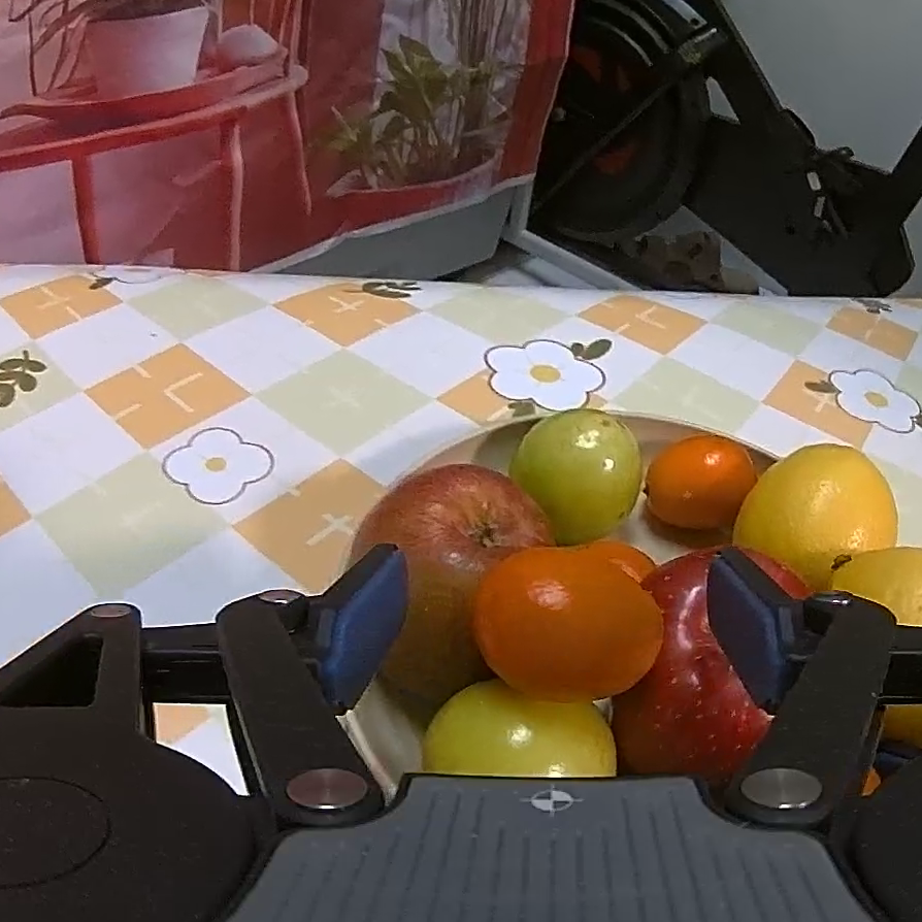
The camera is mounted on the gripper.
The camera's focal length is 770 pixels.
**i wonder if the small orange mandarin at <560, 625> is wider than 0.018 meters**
Yes.

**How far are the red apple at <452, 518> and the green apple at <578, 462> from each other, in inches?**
~2.5 inches.

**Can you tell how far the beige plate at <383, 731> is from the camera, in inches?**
~7.3 inches.

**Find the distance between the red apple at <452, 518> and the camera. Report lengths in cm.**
~19.8 centimeters.

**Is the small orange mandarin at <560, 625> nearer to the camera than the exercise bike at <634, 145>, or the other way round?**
The small orange mandarin.

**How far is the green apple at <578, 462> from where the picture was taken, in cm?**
~25.1 centimeters.

